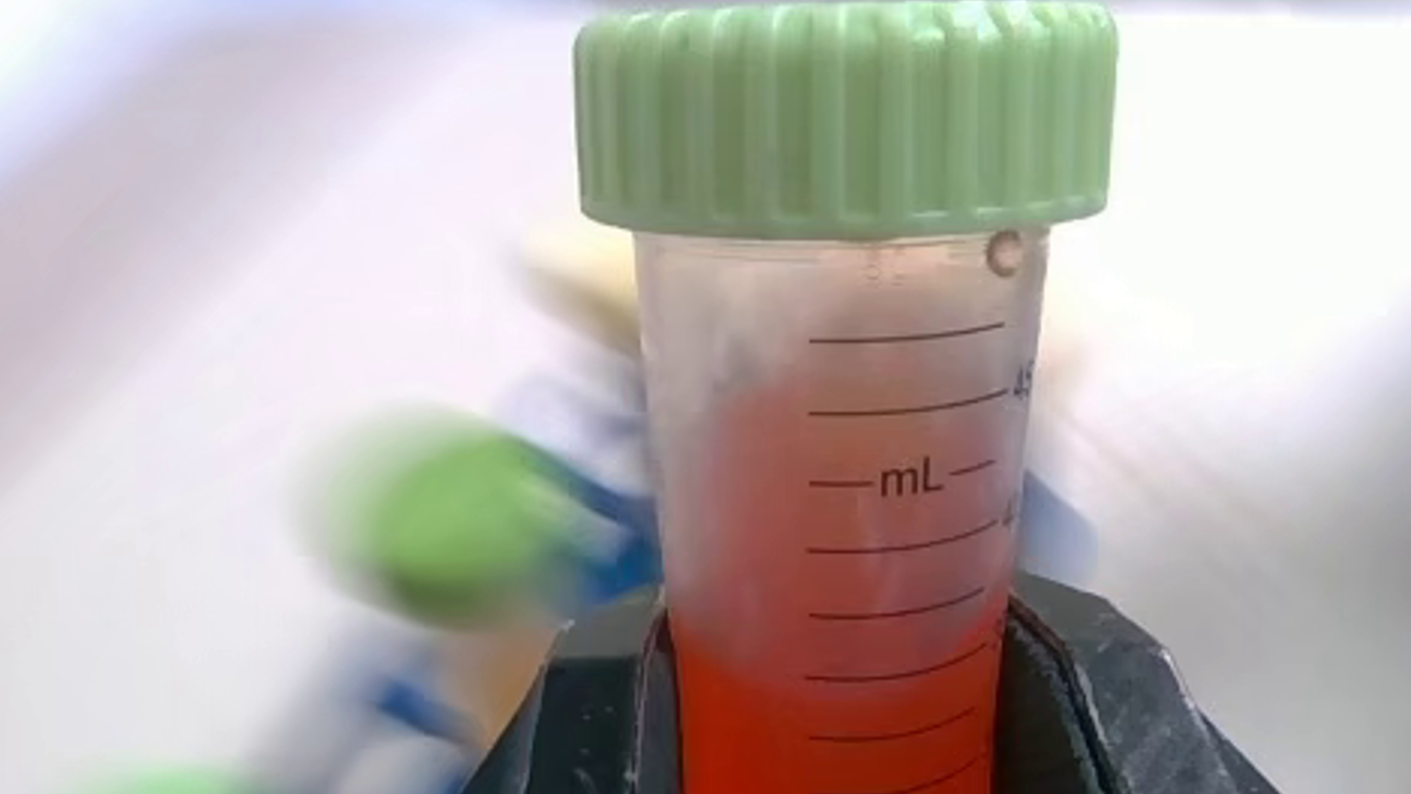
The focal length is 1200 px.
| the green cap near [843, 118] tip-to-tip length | 3 cm. |
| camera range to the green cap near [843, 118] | 6 cm. |
